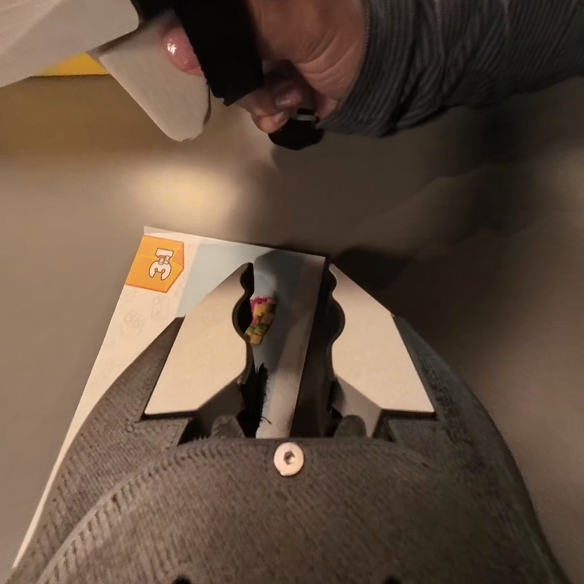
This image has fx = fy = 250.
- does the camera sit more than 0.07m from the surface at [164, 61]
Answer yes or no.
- Yes
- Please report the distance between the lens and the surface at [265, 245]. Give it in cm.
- It's about 16.2cm away.
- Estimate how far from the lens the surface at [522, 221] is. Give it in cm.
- The depth is 15.1cm.
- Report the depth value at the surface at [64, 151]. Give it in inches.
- It's 7.6in away.
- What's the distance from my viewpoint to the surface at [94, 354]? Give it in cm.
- It's 15.3cm away.
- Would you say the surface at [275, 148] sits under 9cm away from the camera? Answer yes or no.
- No
